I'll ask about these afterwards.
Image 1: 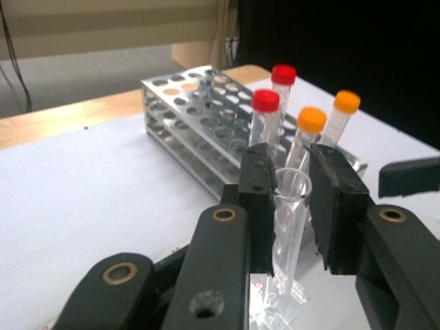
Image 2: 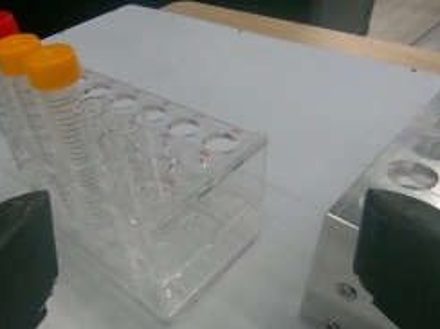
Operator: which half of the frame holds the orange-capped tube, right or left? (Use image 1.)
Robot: right
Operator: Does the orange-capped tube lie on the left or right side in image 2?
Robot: left
